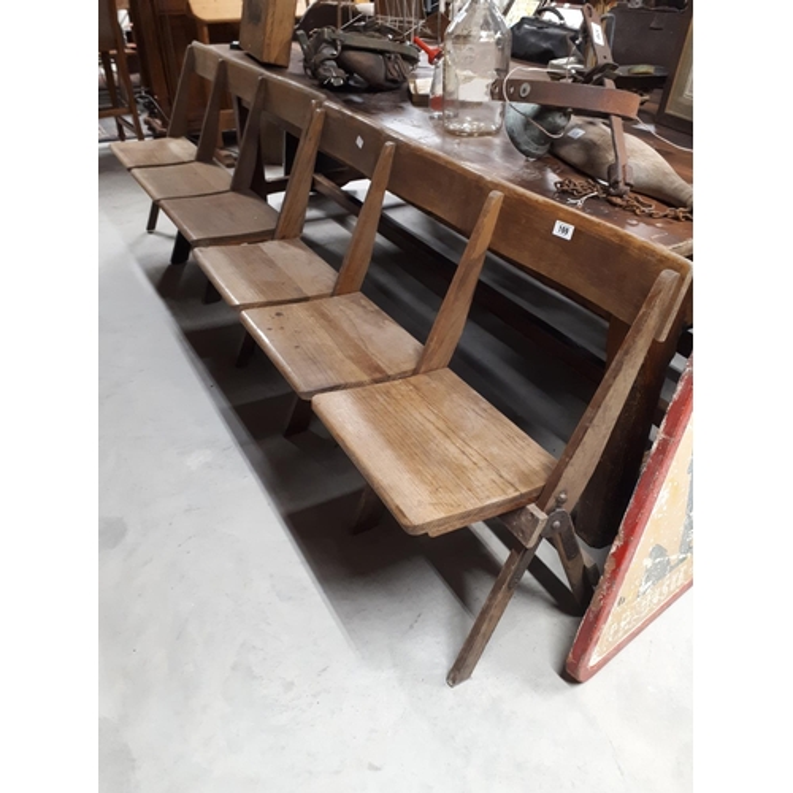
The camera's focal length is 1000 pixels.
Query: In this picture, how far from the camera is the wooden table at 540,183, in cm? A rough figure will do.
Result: Approx. 227 cm.
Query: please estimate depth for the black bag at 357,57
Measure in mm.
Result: Approx. 3012 mm.
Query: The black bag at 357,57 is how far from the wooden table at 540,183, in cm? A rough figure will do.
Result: Approx. 102 cm.
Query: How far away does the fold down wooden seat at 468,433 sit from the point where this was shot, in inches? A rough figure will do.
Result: Approx. 82 in.
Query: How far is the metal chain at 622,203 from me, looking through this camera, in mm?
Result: Approx. 2134 mm.
